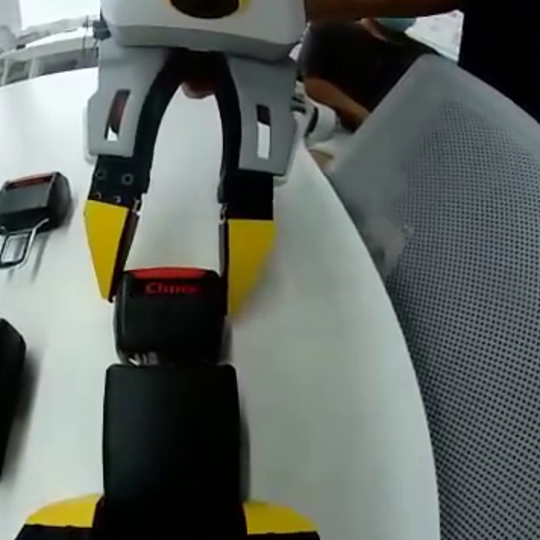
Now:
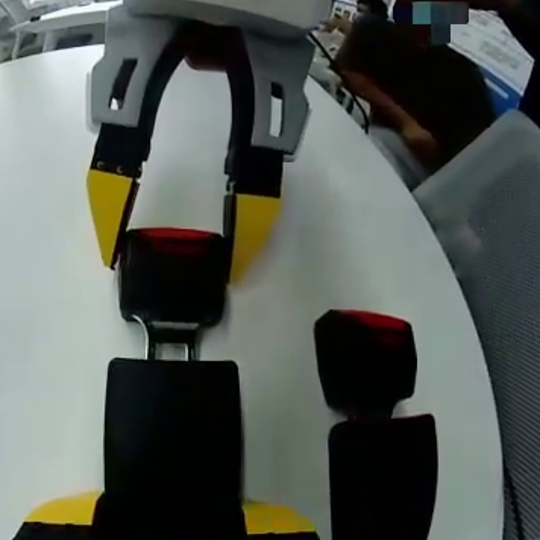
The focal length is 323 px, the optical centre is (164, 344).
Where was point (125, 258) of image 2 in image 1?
moved
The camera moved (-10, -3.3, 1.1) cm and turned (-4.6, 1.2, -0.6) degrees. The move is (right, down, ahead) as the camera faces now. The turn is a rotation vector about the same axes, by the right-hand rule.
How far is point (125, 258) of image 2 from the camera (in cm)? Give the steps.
Same point in image 1: it moved, so can't triangulate
Depth ≈ 15.2 cm
